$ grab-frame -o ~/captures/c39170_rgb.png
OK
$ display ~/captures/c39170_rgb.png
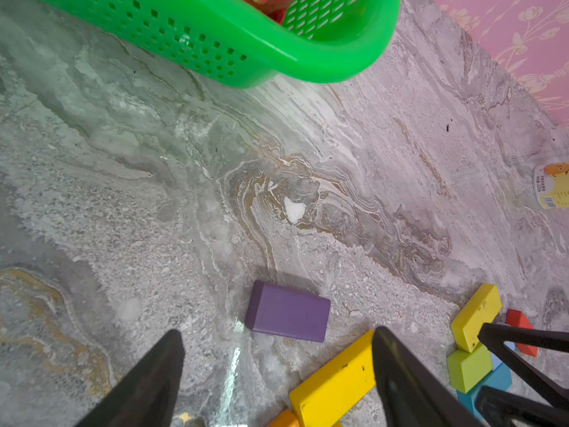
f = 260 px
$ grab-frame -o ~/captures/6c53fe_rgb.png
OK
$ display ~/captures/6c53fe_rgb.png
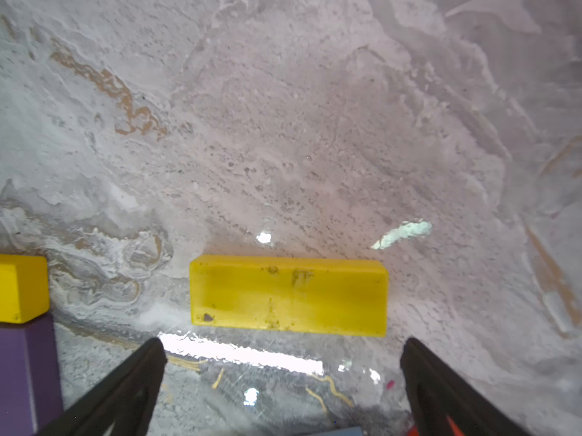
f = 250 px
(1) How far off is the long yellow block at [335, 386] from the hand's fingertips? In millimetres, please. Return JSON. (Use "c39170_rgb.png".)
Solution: {"estimate_mm": 134}
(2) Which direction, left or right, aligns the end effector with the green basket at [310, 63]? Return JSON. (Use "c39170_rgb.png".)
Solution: {"estimate": "right"}
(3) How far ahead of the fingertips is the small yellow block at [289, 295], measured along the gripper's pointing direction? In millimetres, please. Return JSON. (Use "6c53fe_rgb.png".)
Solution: {"estimate_mm": 22}
